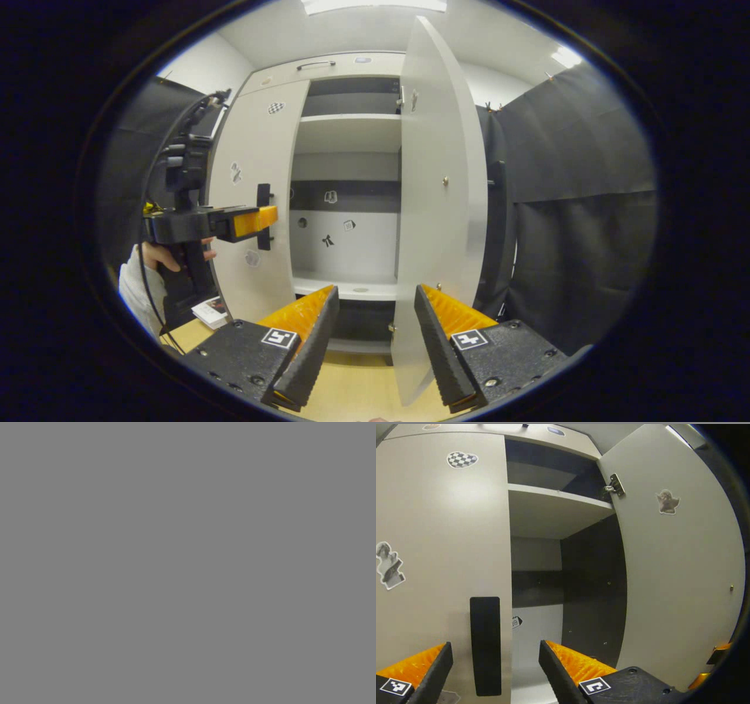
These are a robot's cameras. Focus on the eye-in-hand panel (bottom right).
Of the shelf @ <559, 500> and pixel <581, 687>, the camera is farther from the shelf @ <559, 500>.
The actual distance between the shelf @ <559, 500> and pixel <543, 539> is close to 0.252 metres.
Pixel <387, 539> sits 0.116 metres from the camera.
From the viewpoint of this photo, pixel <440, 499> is 0.158 metres away.
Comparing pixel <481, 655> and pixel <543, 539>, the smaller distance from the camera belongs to pixel <481, 655>.
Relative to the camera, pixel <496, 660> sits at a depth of 0.138 metres.
